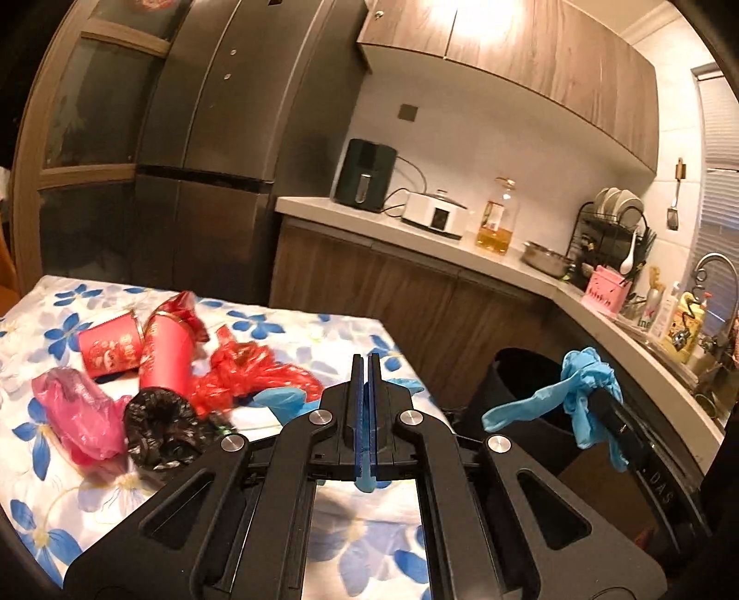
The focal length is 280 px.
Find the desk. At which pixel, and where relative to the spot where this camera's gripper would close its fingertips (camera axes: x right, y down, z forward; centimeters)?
(324, 333), offset (-7.5, 3.5, 36.3)

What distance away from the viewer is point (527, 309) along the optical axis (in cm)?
84.7

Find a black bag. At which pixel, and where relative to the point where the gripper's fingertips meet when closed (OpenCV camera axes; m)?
(157, 429), offset (-0.166, 0.074, 0.028)

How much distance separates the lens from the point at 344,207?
102.8cm

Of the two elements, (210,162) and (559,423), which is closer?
(559,423)

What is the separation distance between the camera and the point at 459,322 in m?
0.91

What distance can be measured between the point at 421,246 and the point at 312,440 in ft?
2.66

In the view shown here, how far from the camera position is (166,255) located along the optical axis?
0.88m

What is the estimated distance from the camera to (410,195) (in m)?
1.09

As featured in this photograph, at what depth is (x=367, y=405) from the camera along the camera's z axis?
0.301 feet

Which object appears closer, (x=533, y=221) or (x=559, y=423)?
(x=559, y=423)

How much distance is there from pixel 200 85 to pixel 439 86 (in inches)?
42.59

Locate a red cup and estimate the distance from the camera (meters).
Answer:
(162,356), 0.210 meters

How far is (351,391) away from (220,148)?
3.016 ft

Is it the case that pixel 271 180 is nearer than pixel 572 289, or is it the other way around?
pixel 271 180

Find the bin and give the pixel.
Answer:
[513, 383]

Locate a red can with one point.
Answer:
[109,351]

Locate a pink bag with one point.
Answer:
(79,416)

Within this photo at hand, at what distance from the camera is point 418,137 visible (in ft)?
4.03

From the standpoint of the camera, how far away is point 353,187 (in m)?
1.09

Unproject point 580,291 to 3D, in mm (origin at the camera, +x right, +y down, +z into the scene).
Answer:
(967, -9, 1003)

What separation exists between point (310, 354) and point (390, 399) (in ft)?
1.10

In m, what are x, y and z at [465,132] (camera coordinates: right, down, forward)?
(0.496, -0.804, 1.178)
